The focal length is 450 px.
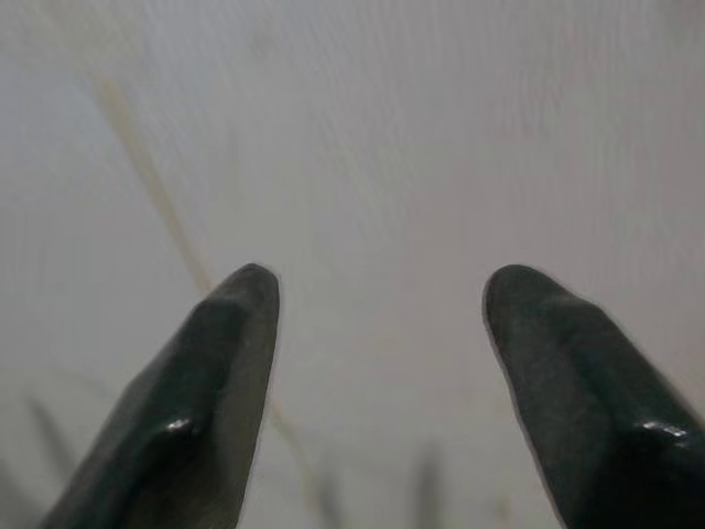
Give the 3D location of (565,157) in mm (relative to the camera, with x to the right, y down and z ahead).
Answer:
(73, -34, 151)

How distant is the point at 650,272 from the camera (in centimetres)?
17.1

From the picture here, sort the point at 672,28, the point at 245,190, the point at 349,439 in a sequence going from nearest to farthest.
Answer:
1. the point at 672,28
2. the point at 245,190
3. the point at 349,439

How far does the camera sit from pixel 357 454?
0.961 ft

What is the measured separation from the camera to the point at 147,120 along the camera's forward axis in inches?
6.86

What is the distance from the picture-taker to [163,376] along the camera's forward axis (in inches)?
2.46

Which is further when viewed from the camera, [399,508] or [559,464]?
[399,508]

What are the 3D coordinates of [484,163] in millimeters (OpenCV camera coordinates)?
(47, -33, 158)

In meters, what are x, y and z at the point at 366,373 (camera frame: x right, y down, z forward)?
(0.009, 0.059, 0.238)

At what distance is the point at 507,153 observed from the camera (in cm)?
15.4

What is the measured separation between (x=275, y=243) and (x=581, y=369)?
0.15 metres

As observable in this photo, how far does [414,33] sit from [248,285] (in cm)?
9.7

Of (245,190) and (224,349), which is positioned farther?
(245,190)

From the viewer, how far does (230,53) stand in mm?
152

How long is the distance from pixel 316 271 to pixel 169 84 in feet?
0.31

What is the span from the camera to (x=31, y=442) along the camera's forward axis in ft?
1.28

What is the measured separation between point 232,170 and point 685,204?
0.535 ft

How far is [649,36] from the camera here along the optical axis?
126 mm

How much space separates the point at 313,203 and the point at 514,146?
0.08 metres

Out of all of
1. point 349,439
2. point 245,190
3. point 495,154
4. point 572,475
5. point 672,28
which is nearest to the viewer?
point 572,475

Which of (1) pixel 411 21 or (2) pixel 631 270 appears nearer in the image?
(1) pixel 411 21

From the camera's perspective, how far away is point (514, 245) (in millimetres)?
174

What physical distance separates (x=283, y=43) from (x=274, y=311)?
96 millimetres
